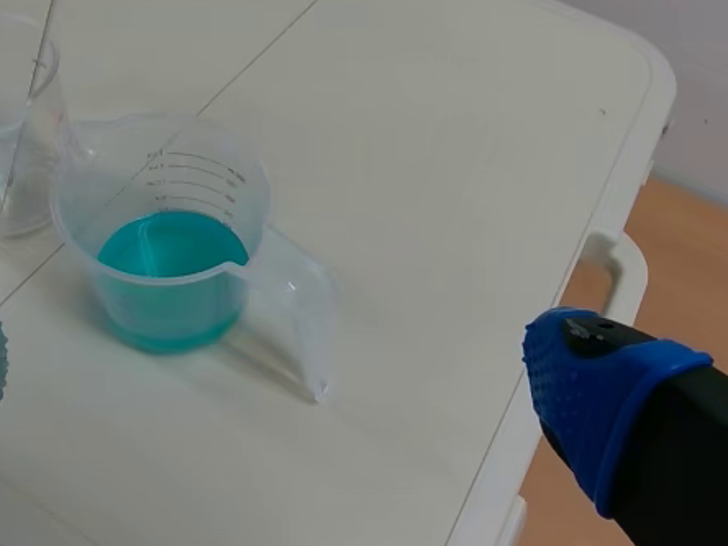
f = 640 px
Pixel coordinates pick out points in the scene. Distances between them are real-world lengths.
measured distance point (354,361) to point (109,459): 13.3 cm
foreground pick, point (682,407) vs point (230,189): point (682,407)
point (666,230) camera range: 73.1 cm
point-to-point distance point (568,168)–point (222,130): 25.3 cm
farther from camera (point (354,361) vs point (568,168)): point (568,168)
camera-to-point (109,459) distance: 29.2 cm
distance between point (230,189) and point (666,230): 57.6 cm
